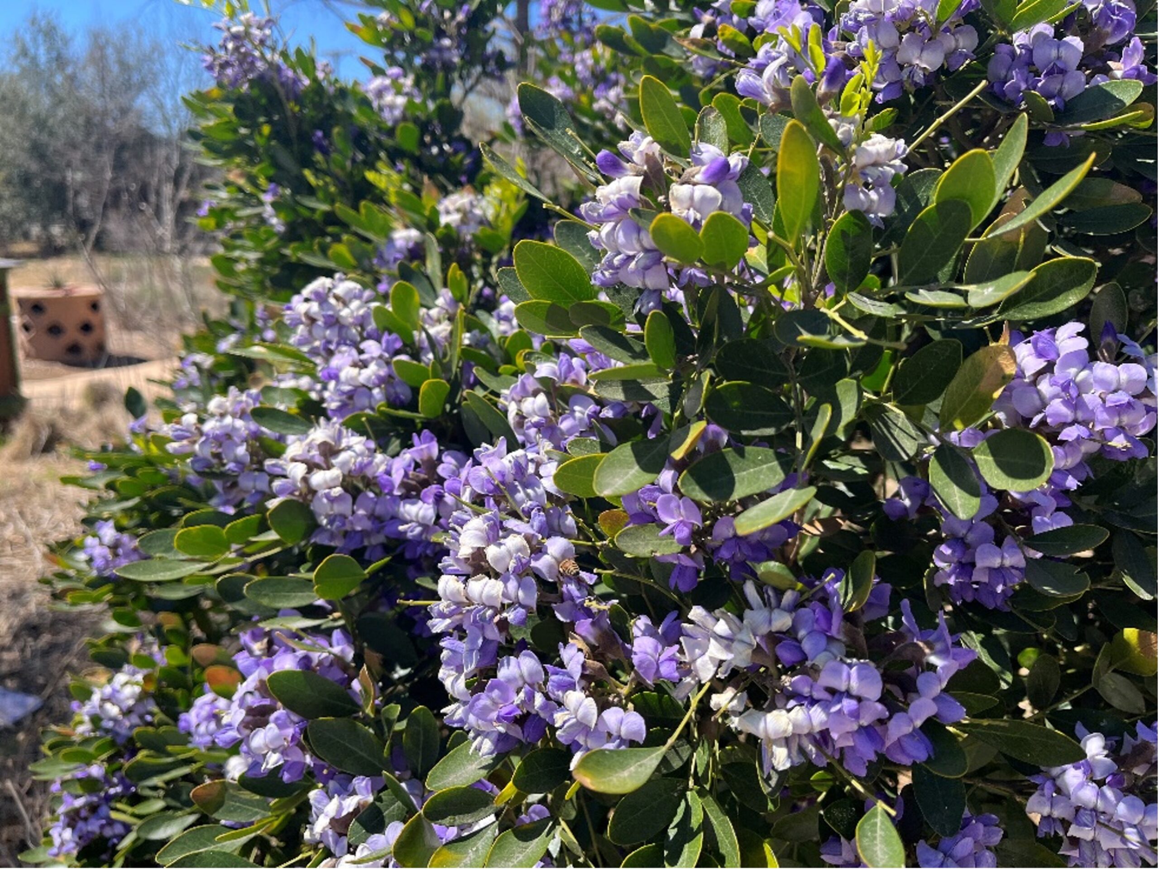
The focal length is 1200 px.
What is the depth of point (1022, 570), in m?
0.47
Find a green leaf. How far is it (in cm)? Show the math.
Location: (1023, 741)
Endpoints: (956, 724), (1084, 756)
Apparent span = √((1084 − 956)² + (756 − 724)²) = 132 px
Actual span ≈ 5.1 cm
Depth = focal length × actual span ÷ apparent span = 1200 × 5.1 ÷ 132 = 46.4 cm
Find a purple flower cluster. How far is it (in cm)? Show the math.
Location: (510, 609)
Endpoints: (485, 447), (566, 744)
Apparent span = √((566 − 485)² + (744 − 447)²) = 308 px
Actual span ≈ 12.6 cm
Depth = focal length × actual span ÷ apparent span = 1200 × 12.6 ÷ 308 = 49.1 cm
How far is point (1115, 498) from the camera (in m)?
0.49
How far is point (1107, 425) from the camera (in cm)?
43.9
